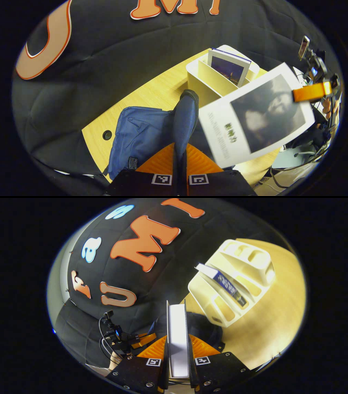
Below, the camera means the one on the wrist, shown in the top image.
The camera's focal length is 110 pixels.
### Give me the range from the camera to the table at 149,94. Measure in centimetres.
59.7

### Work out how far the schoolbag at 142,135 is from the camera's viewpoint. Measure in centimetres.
33.5

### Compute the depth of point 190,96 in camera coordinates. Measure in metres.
0.163

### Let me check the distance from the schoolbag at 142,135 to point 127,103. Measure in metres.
0.293

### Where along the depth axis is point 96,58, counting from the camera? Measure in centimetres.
30.1

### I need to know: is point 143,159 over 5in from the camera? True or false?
true

